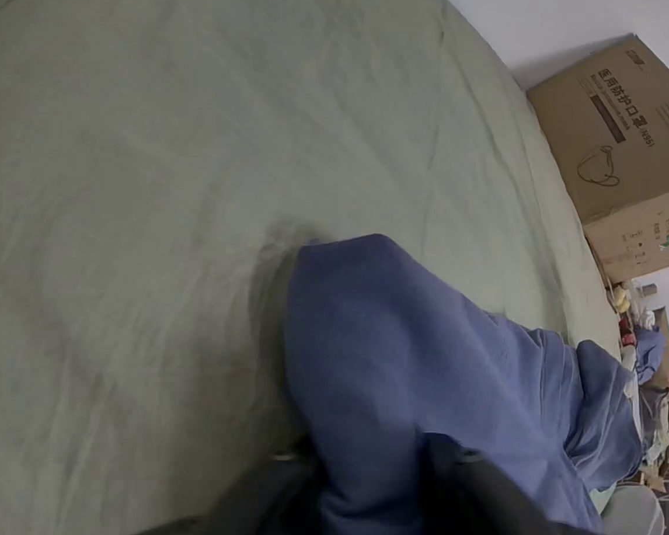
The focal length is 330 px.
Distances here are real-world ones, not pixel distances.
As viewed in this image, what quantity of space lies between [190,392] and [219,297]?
2.8 centimetres

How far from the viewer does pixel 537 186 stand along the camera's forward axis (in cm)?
41.0

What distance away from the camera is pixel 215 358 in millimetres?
85

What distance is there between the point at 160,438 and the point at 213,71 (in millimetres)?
130

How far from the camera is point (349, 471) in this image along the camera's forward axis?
0.079 metres

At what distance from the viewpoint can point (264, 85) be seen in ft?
0.431

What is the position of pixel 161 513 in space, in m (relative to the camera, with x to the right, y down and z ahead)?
(-0.045, 0.058, 0.060)

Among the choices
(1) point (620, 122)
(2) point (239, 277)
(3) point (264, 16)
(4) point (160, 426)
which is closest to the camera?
(4) point (160, 426)

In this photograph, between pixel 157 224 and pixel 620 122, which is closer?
pixel 157 224

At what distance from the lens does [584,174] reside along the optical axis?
2.307 feet

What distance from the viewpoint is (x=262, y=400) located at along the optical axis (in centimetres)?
8.9

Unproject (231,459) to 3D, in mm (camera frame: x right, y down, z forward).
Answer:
(-29, 51, 77)

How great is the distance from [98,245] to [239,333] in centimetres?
4.7

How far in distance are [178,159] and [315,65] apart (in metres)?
0.105

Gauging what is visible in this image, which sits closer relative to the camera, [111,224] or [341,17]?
[111,224]

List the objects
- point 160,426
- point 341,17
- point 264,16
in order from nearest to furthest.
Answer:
1. point 160,426
2. point 264,16
3. point 341,17

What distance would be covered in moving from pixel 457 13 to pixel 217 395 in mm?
1006

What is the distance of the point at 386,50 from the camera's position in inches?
8.92

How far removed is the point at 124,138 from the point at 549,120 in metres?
1.140

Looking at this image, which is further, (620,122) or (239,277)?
(620,122)

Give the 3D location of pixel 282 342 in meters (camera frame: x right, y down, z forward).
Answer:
(-0.016, 0.023, 0.100)

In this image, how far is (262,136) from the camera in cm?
12.2

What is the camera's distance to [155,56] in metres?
0.101
